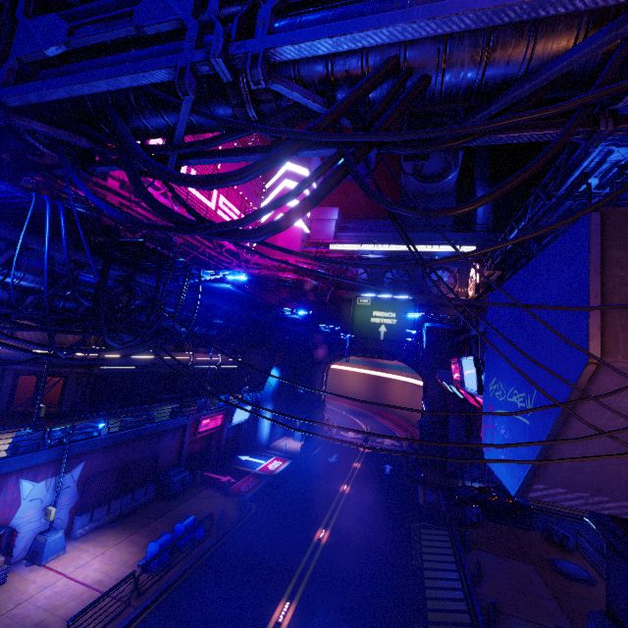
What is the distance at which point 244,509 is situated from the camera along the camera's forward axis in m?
20.2

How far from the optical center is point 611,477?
22.3 feet

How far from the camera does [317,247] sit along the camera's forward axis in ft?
144

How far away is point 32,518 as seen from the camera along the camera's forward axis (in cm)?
1411

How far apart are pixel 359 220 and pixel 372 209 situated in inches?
114

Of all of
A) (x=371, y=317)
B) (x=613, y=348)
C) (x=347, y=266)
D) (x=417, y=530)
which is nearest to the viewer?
(x=347, y=266)

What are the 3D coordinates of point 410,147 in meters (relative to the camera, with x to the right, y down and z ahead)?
(1.30, -2.24, 4.23)

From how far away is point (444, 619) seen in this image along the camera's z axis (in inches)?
531

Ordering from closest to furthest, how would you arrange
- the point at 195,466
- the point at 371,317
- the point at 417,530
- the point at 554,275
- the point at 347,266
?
the point at 347,266 → the point at 554,275 → the point at 417,530 → the point at 195,466 → the point at 371,317

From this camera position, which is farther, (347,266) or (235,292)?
(235,292)

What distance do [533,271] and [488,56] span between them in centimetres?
578

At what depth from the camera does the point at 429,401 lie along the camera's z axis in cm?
3528

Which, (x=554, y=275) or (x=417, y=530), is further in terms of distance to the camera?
(x=417, y=530)

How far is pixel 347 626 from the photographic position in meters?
12.6

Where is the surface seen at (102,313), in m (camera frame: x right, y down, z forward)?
(-4.32, -0.01, 6.41)

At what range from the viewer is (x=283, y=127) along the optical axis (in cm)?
533

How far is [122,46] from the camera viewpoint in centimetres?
603

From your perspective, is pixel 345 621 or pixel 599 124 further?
pixel 345 621

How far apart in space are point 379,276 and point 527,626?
112 feet

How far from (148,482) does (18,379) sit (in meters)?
10.7

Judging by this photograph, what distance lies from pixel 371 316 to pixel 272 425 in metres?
17.0

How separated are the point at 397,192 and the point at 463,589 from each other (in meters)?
47.4

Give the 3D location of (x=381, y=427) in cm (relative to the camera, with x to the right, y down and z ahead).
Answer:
(1106, 1866, 5169)
